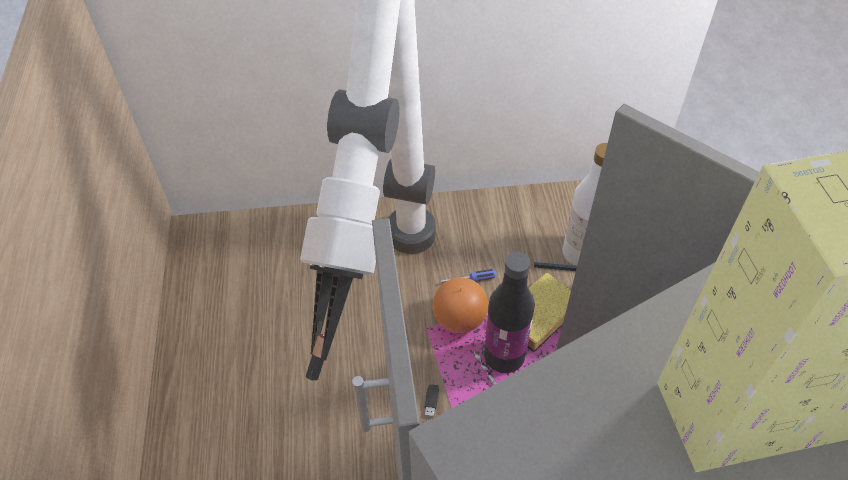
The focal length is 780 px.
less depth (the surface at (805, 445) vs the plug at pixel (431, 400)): The surface at (805, 445).
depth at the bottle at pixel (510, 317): 100 cm.
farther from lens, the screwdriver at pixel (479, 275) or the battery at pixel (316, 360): The screwdriver.
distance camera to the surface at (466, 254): 124 cm.
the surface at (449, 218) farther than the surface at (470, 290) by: 18 cm.
